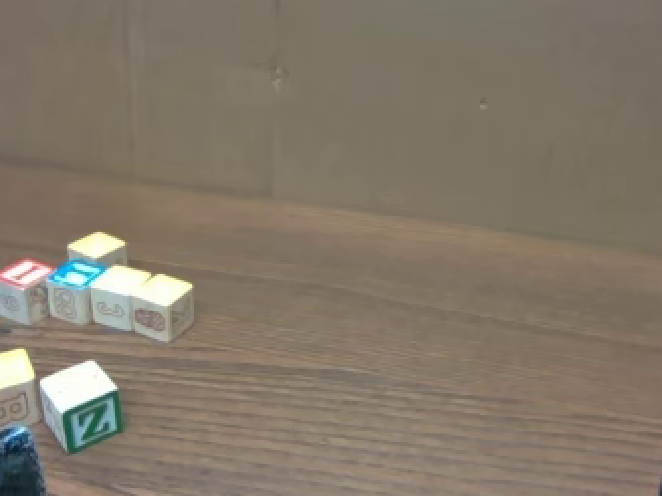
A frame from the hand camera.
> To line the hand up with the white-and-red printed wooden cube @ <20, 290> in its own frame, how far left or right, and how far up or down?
Left 0.213m; down 0.138m
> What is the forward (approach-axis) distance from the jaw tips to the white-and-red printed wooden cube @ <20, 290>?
0.287m
